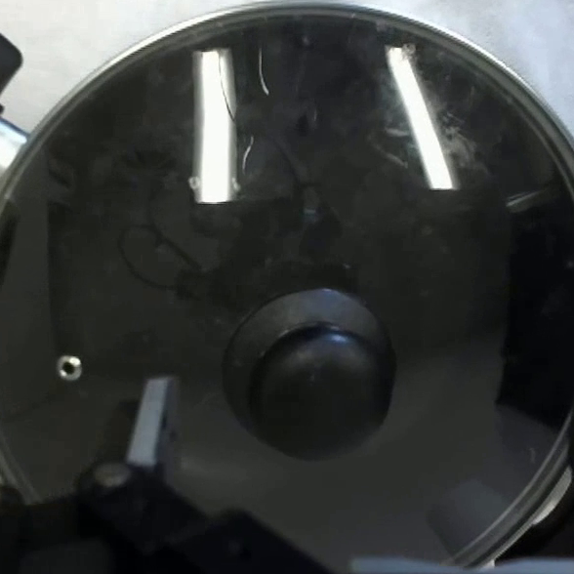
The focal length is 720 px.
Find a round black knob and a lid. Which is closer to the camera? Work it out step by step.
Round black knob: pixel (307, 361), depth ≈ 20.7 cm
Lid: pixel (299, 227), depth ≈ 25.9 cm
Compare the depths: 20.7 < 25.9
Answer: round black knob
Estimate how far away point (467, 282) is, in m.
0.266
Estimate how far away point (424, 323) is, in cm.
26.8
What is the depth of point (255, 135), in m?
0.254
